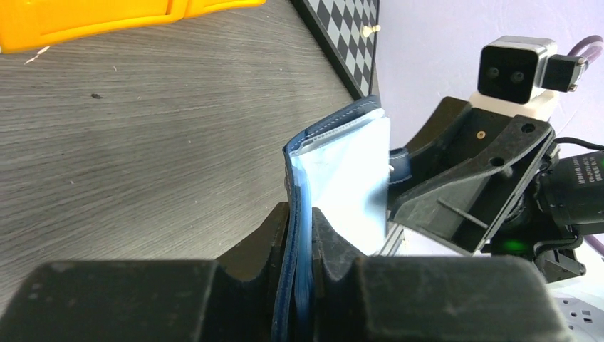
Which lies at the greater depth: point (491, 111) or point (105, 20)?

point (491, 111)

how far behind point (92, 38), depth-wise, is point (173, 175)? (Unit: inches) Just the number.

1.9

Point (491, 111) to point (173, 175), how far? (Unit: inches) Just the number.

9.9

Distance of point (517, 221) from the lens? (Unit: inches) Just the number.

10.4

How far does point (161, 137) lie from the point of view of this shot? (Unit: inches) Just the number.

9.7

